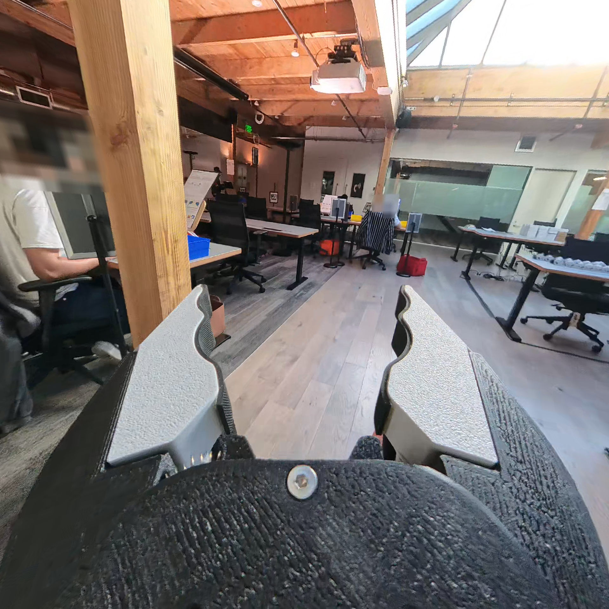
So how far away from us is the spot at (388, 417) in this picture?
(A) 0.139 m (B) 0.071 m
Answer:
(B)
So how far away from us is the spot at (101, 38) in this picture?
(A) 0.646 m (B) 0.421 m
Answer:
(A)
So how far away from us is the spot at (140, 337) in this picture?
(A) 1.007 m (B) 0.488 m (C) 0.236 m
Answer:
(A)
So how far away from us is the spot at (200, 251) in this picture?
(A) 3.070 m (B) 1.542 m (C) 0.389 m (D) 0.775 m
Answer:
(B)
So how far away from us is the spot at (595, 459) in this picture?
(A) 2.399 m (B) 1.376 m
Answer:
(B)
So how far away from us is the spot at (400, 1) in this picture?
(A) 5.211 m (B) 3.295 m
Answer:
(B)
